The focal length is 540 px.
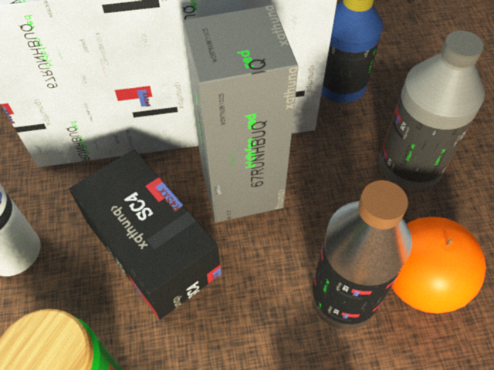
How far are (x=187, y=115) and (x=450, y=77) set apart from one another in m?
0.251

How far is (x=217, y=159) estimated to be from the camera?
0.451 meters

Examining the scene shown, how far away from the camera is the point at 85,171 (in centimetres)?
57.7

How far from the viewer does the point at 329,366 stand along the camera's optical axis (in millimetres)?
467

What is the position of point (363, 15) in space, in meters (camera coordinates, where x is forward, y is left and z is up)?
(0.539, -0.117, 0.171)

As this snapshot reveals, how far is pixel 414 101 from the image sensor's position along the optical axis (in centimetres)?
47.2

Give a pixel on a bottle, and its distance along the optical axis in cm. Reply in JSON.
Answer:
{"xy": [434, 113], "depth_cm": 46.4}

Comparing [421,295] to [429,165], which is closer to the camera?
[421,295]

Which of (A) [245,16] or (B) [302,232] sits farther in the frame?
(B) [302,232]

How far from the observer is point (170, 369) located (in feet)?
1.529

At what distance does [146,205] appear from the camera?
479mm

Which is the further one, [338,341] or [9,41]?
[338,341]

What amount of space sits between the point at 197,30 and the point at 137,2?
2.48 inches

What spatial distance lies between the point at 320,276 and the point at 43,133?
0.307m

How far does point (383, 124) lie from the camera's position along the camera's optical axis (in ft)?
2.001

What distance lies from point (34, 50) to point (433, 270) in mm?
375

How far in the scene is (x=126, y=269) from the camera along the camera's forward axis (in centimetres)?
47.3

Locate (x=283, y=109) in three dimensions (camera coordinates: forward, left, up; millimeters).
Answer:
(417, -28, 59)
